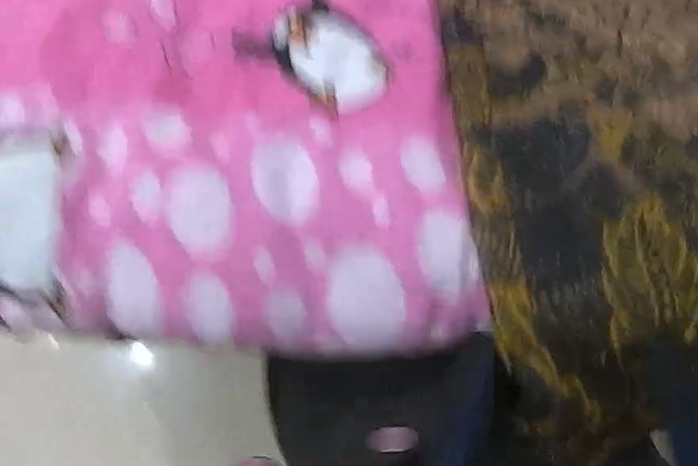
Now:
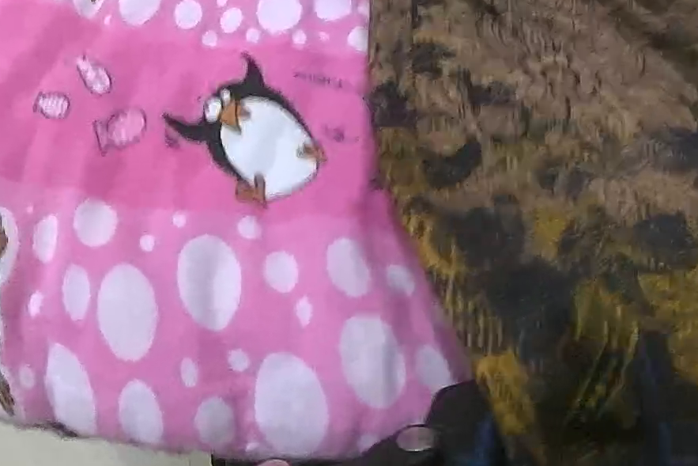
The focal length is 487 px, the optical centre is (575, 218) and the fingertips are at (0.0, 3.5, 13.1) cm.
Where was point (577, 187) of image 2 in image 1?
[633, 103]
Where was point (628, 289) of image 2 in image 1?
[686, 197]
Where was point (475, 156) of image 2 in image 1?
[539, 73]
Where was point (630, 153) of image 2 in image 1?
[680, 77]
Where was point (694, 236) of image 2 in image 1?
out of view
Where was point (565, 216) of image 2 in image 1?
[625, 126]
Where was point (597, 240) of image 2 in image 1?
[654, 151]
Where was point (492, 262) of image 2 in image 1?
[559, 167]
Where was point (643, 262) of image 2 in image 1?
[697, 173]
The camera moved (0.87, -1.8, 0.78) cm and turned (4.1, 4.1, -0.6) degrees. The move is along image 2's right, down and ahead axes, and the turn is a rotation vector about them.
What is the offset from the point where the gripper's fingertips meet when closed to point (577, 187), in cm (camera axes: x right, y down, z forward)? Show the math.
Same point in image 1: (633, 103)
Lens distortion: small
With the camera's turn undone = (633, 103) rotated by (-4.1, -4.1, 0.6) degrees = (598, 140)
Disparity in y = 140 − 187 = -47 px
Pixels from centre = 140 − 218 = -78 px
Depth = (focal length × move down − pixels from centre × move ahead) / disparity = (487 × (-1.8) − (-78) × 0.78) / (-47) = (-876.6 − (-60.84)) / (-47) = -815.76 / (-47) = 17.4 cm
Right of the camera = (x − centre x) × depth / focal length = (577 − 575) × 17.4 / 487 = 0.1 cm
Down from the camera = (y − centre y) × depth / focal length = (187 − 218) × 17.4 / 487 = -1.1 cm
Offset = (right, down, depth) − fingertips = (0.1, -1.1, 17.4) − (0.0, 3.5, 13.1) = (0.1, -4.6, 4.3) cm
Between the fingers? no
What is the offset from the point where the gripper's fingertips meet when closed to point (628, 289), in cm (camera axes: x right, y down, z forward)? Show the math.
Same point in image 1: (686, 197)
Lens distortion: small
With the camera's turn undone = (686, 197) rotated by (-4.1, -4.1, 0.6) degrees = (650, 233)
Disparity in y = 233 − 289 = -56 px
Pixels from centre = 233 − 218 = 15 px
Depth = (focal length × move down − pixels from centre × move ahead) / disparity = (487 × (-1.8) − 15 × 0.78) / (-56) = (-876.6 − 11.7) / (-56) = -888.3 / (-56) = 15.9 cm
Right of the camera = (x − centre x) × depth / focal length = (628 − 575) × 15.9 / 487 = 1.7 cm
Down from the camera = (y − centre y) × depth / focal length = (289 − 218) × 15.9 / 487 = 2.3 cm
Offset = (right, down, depth) − fingertips = (1.7, 2.3, 15.9) − (0.0, 3.5, 13.1) = (1.7, -1.2, 2.8) cm
Between the fingers? no
